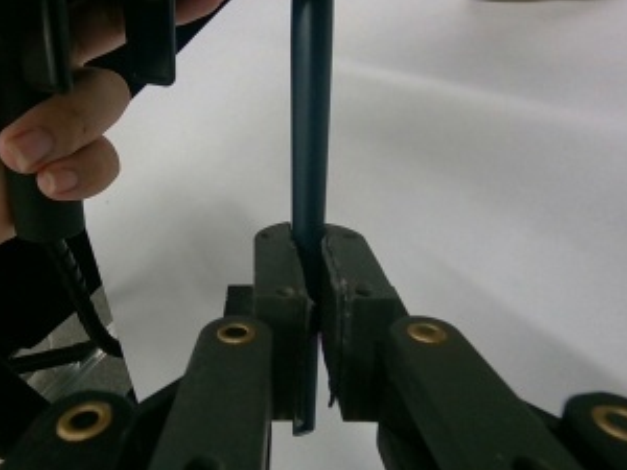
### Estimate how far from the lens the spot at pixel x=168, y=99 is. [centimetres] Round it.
roughly 41 cm

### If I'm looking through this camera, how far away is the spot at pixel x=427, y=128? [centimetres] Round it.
roughly 21 cm

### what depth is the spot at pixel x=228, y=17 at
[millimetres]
roughly 445 mm

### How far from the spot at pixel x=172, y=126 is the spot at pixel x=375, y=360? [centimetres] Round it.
roughly 33 cm

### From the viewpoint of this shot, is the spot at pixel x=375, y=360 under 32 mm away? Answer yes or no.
no

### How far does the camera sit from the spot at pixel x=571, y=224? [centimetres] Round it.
roughly 15 cm

